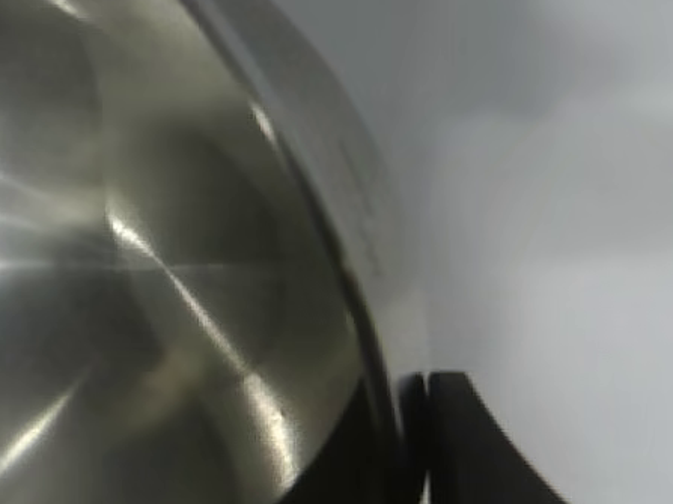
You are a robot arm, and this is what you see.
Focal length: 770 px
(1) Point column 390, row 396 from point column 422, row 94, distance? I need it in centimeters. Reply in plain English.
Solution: The direct distance between point column 390, row 396 and point column 422, row 94 works out to 10.6 cm.
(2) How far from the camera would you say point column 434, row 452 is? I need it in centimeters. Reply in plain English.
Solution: The distance between the lens and point column 434, row 452 is 10.1 cm.
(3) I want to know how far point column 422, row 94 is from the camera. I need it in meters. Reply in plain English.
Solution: Point column 422, row 94 sits 0.195 m from the camera.
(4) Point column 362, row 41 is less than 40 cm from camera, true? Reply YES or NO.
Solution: YES
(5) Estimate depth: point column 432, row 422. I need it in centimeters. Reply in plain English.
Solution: Point column 432, row 422 appears at a camera distance of 10.3 cm.
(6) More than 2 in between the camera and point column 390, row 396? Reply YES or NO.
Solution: YES
